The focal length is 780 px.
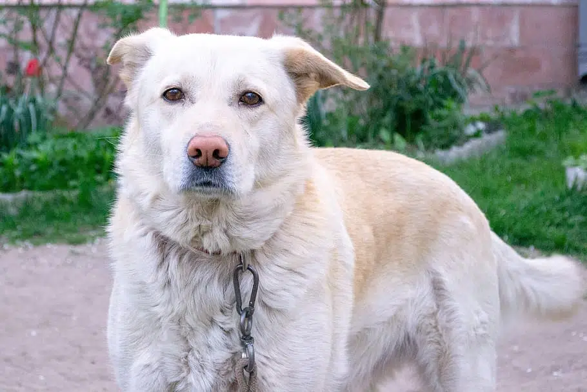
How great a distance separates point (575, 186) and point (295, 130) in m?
4.19

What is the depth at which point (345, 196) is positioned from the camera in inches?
125

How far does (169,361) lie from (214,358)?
0.46 ft

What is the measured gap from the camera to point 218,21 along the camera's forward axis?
366 inches

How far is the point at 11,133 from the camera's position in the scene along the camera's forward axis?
732 centimetres

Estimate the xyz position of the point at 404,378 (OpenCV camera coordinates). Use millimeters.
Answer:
(588, 967, 4129)

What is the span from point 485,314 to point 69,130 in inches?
250

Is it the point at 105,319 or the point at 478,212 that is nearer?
the point at 478,212

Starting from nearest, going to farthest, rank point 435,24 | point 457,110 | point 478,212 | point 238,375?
point 238,375 < point 478,212 < point 457,110 < point 435,24

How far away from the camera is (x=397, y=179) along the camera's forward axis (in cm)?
337

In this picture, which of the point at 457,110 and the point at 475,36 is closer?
the point at 457,110

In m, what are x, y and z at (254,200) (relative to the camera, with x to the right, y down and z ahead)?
(-0.13, 0.02, 2.67)

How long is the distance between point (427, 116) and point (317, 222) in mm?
5750

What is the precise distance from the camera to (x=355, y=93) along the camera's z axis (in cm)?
816

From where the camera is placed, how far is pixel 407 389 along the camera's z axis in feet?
13.4

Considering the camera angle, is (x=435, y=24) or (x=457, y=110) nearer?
(x=457, y=110)

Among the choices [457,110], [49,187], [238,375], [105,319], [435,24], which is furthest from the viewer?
[435,24]

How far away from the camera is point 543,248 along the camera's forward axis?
226 inches

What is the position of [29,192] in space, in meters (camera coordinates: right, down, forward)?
(-2.32, -0.03, 6.85)

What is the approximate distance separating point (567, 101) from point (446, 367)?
24.9 ft

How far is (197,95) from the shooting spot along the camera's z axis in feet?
8.34

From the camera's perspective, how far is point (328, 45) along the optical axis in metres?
9.10

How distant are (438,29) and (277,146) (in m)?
7.59
